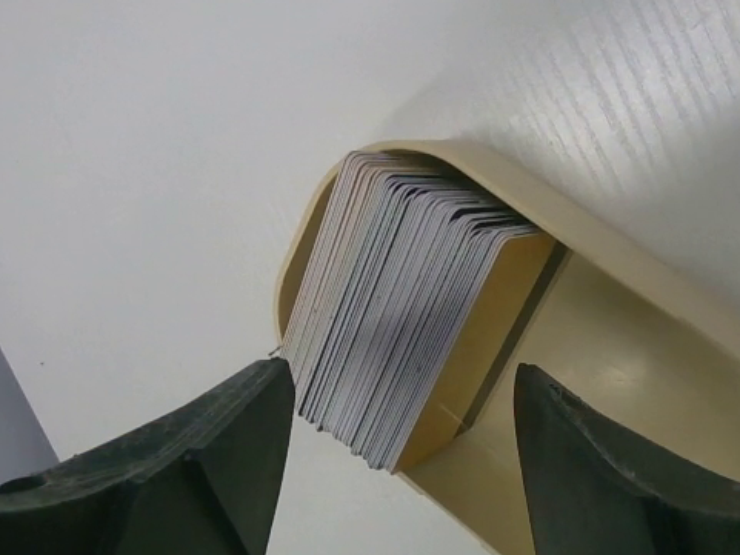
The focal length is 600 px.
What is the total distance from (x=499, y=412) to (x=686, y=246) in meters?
0.089

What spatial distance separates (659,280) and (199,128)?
210 mm

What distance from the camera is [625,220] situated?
7.47 inches

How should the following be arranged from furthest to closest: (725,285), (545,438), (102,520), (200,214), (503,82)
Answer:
(200,214) → (503,82) → (725,285) → (545,438) → (102,520)

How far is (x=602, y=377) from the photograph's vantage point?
0.203m

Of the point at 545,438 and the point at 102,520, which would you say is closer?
the point at 102,520

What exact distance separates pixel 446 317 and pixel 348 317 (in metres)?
0.033

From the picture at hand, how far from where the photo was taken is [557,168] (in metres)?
0.198

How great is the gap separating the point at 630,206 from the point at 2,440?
444 mm

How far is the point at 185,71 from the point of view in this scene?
28.1cm

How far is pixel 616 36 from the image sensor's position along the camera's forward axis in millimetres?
180

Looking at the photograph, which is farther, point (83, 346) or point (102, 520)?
point (83, 346)

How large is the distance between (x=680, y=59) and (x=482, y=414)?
0.136 meters

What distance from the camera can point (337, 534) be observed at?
30.2 centimetres

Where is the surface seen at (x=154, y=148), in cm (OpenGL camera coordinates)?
(-10.5, 6.3, -30.5)

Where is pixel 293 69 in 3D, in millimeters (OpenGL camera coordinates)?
(-31, 83, -247)

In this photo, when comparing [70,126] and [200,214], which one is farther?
[70,126]

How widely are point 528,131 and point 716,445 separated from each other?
0.404 ft

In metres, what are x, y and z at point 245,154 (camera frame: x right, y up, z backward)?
(-0.055, 0.054, -0.273)

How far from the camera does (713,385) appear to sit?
18.6 cm

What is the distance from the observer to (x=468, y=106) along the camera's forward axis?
0.211 meters

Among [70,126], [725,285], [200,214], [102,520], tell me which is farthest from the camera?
[70,126]

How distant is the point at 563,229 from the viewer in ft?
0.541
